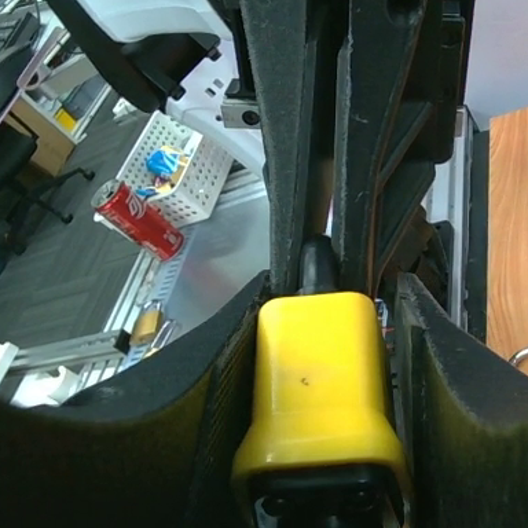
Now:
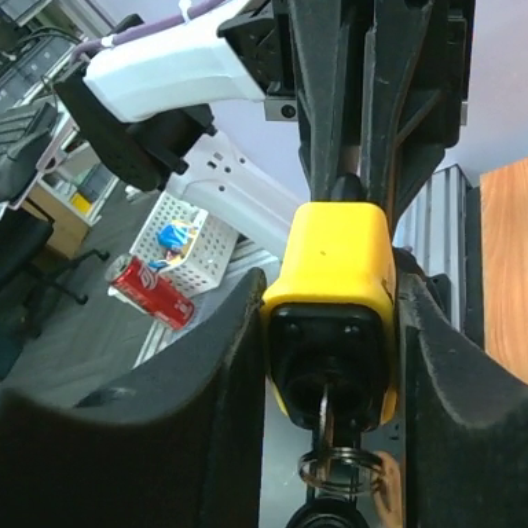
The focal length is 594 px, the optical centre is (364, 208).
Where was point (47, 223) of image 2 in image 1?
[30, 139]
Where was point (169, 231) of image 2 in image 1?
[159, 157]
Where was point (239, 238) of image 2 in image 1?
[234, 168]
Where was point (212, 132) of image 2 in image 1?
[214, 56]
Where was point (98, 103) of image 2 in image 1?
[90, 20]
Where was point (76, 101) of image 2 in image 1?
[69, 15]
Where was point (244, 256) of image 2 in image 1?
[237, 188]
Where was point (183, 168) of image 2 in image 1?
[180, 93]
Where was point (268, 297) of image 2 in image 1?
moved
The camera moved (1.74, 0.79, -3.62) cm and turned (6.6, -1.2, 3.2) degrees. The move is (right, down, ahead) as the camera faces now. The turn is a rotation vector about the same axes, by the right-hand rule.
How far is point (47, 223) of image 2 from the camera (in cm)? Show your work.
In image 1: (30, 139)
Lens distortion: small
With the camera's turn undone = (30, 139) rotated by (-6.6, 1.2, -3.2) degrees = (46, 226)
Shift in y = 226 - 223 = 3 px, too small to triangulate
Estimated depth: about 341.9 cm
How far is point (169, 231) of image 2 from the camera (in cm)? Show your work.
In image 1: (159, 157)
Lens distortion: small
With the camera's turn undone = (159, 157) rotated by (-6.6, 1.2, -3.2) degrees = (173, 237)
Shift in y = 237 - 231 = 6 px, too small to triangulate
Estimated depth: about 113.8 cm
